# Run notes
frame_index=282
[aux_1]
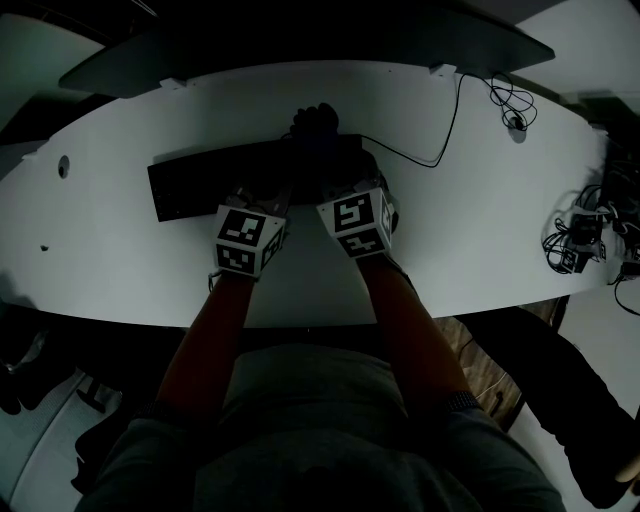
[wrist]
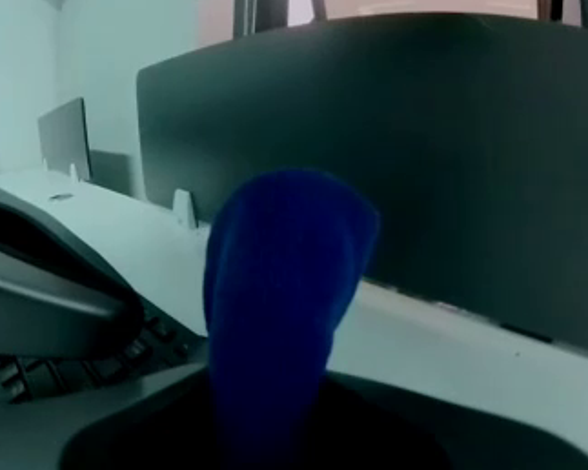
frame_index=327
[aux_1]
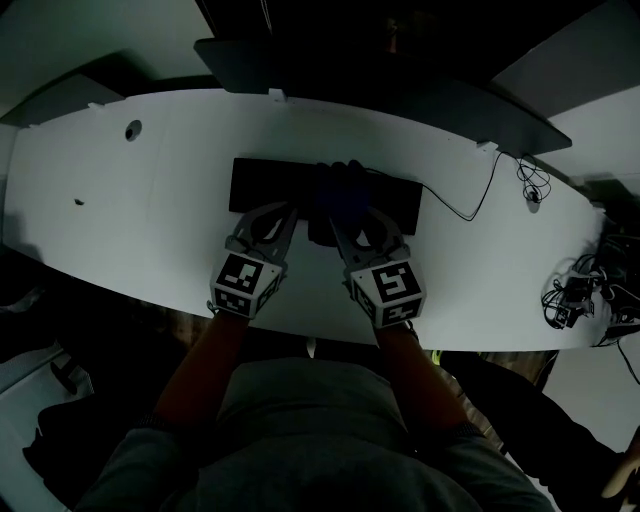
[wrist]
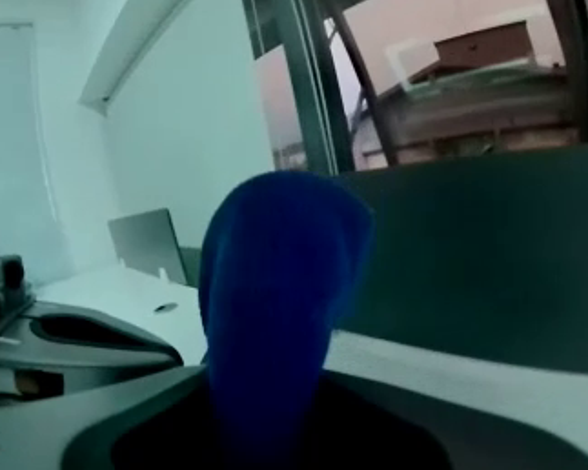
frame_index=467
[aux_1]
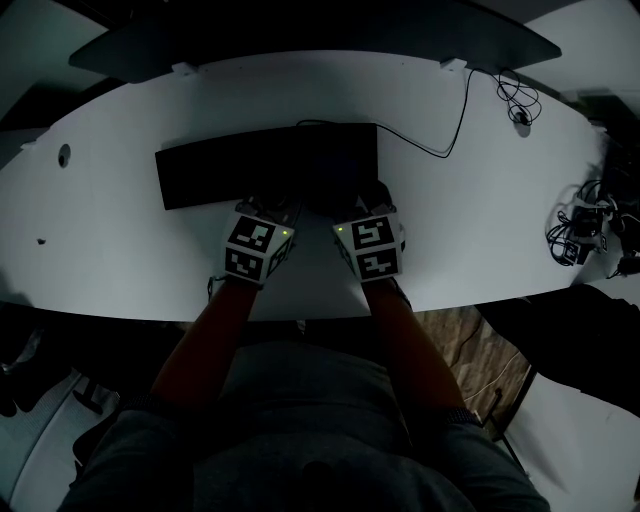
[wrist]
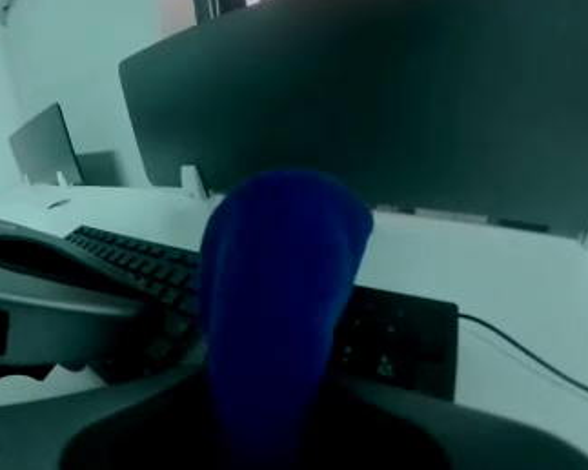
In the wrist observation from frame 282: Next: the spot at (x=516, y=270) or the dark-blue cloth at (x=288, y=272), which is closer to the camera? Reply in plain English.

The dark-blue cloth at (x=288, y=272).

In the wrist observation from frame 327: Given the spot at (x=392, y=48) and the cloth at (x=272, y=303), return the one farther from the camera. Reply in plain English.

Farther: the spot at (x=392, y=48)

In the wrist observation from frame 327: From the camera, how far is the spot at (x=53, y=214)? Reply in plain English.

Its depth is about 116.3 centimeters.

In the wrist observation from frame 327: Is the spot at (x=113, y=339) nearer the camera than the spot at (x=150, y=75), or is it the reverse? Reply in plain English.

Closer: the spot at (x=113, y=339)

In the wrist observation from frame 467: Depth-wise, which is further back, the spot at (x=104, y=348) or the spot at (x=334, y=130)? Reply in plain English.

Probably the spot at (x=334, y=130).

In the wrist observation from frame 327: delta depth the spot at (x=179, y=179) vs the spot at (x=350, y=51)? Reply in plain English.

21.9 centimeters farther.

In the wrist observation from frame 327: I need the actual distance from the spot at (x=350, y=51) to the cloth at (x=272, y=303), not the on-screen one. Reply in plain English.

Just about 89.8 centimeters.

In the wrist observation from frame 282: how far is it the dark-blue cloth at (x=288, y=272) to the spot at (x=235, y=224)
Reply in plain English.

approx 2.5 centimeters

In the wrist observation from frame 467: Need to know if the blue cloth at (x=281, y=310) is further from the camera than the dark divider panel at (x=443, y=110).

no

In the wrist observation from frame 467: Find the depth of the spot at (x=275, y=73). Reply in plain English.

28.3 centimeters or so.

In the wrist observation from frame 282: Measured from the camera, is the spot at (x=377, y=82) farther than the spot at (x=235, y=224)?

yes

